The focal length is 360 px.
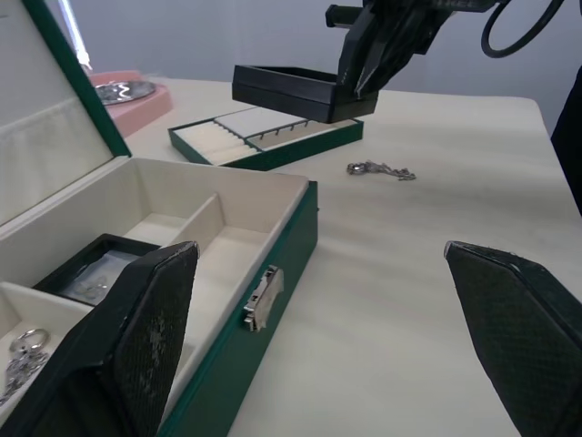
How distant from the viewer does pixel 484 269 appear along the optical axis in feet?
0.268

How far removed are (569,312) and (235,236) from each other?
0.252 metres

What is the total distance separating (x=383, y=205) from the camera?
0.334 m

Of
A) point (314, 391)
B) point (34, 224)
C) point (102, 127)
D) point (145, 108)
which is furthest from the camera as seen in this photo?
point (145, 108)

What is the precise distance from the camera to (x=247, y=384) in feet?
0.610

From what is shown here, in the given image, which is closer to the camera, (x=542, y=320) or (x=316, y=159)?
(x=542, y=320)

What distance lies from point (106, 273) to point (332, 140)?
0.294m

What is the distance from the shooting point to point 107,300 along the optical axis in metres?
0.064

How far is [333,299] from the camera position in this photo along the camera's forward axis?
242 mm

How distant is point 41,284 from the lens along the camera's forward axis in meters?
0.234

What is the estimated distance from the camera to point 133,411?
6.0 cm

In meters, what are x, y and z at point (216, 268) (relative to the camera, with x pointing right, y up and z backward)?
(-0.055, -0.037, -0.269)

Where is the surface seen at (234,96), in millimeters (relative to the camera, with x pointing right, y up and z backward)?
(-34, 72, -211)

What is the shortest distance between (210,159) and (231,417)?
0.286 m

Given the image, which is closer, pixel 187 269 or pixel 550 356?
pixel 550 356

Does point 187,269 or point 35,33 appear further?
point 35,33

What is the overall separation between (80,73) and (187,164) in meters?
0.110

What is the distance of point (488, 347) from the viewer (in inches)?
3.14

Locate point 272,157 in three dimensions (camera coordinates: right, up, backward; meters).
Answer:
(-0.021, 0.068, -0.408)

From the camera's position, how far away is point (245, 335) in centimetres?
17.3

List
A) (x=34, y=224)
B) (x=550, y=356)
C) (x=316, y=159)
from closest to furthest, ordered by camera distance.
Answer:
(x=550, y=356) < (x=34, y=224) < (x=316, y=159)

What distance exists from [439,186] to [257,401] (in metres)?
0.270

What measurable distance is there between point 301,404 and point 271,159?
278mm
